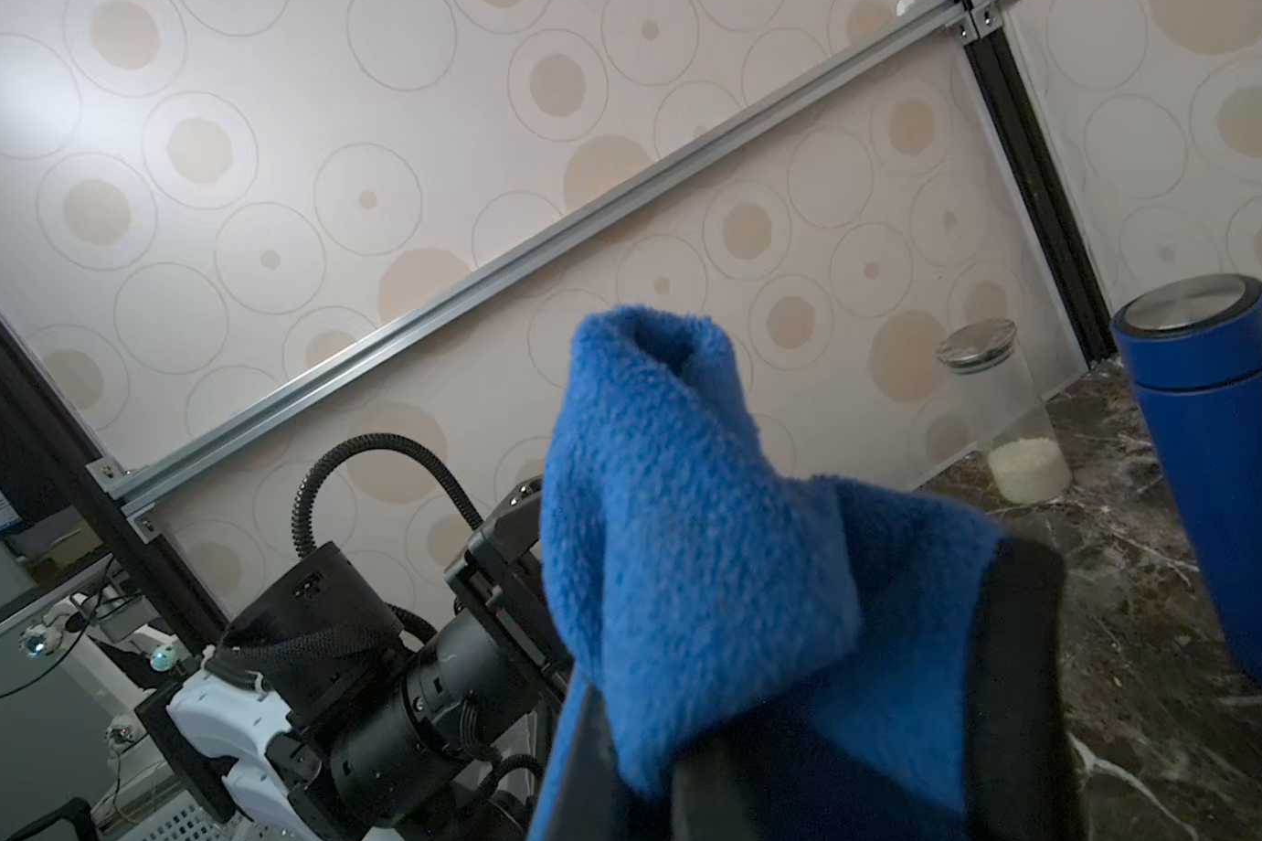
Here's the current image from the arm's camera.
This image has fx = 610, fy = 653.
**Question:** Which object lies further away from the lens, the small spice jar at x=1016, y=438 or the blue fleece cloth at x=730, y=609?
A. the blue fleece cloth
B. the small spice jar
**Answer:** B

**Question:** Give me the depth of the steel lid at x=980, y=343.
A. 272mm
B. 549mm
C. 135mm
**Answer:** B

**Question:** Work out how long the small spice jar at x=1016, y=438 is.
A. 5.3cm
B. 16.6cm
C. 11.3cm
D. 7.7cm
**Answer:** B

